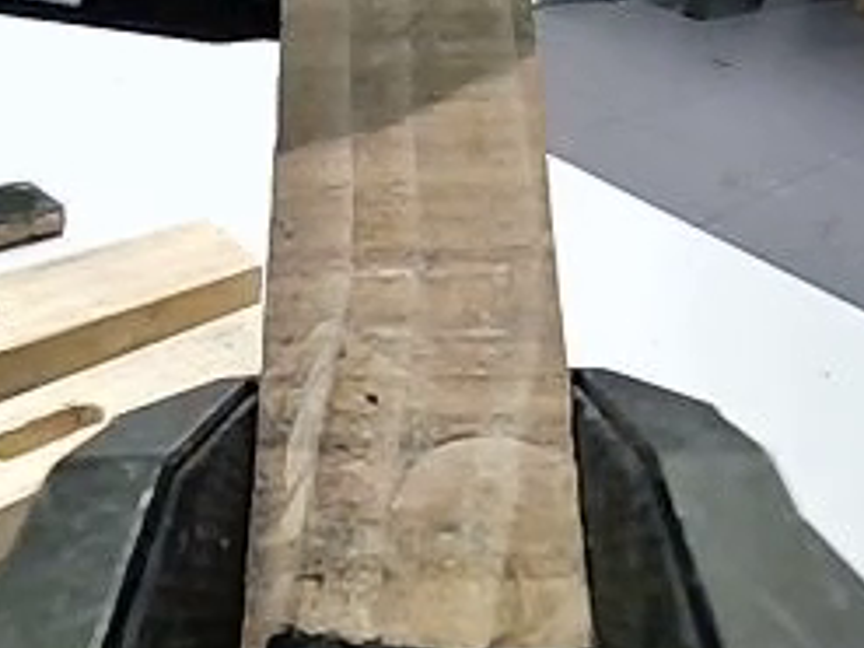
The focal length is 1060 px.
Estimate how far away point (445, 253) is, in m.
0.108
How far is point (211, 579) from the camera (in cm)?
8.1
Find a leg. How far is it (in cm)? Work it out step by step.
Location: (407, 208)
Opposite edges: (271, 243), (554, 243)
Apparent size = 554 - 271 = 283 px
Real size ≈ 2.9 cm
Distance = focal length · real size / apparent size = 1060 · 2.9 / 283 = 10.9 cm
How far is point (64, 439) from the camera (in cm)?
26.2
